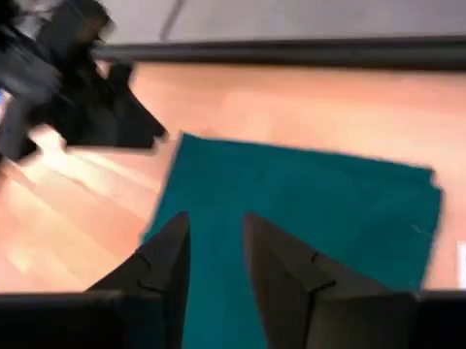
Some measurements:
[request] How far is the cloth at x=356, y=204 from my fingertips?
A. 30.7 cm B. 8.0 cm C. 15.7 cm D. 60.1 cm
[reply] C
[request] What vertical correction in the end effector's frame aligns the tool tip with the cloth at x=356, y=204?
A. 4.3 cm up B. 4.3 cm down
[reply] B
